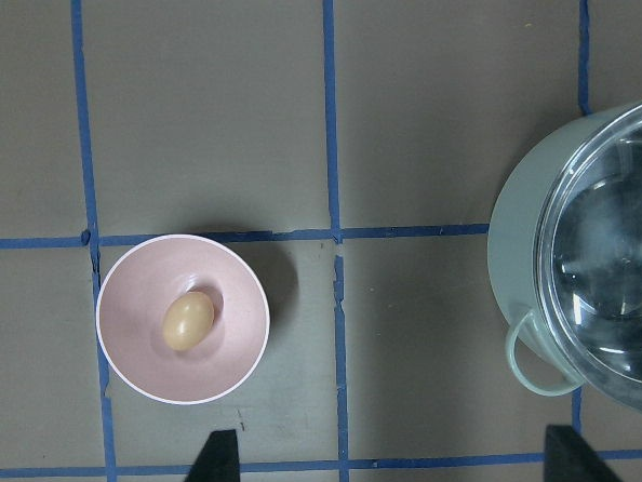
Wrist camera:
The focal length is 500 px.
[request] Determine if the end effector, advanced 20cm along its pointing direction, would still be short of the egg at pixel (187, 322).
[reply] Yep.
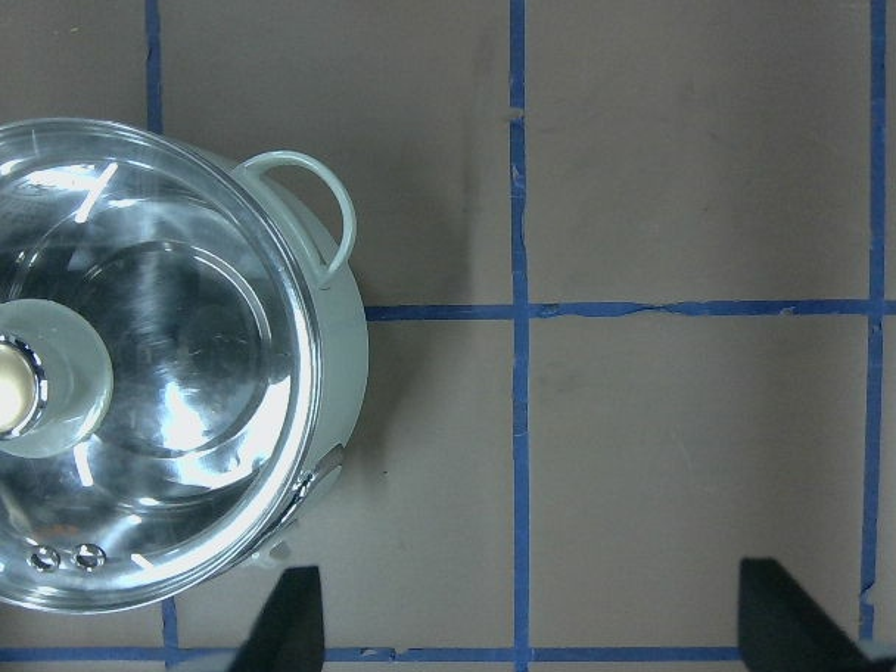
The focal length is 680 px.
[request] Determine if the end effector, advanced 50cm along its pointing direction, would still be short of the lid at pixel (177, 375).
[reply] Nope.
